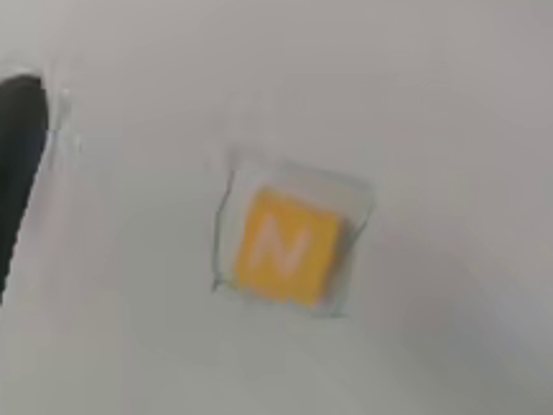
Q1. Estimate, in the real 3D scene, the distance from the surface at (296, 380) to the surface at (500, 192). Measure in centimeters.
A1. 9.5

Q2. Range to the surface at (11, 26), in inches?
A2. 11.0

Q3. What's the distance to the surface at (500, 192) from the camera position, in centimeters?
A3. 27.6

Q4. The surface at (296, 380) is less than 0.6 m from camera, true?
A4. yep

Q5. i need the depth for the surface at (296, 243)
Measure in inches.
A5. 10.9

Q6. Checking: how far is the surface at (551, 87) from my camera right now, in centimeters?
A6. 26.9

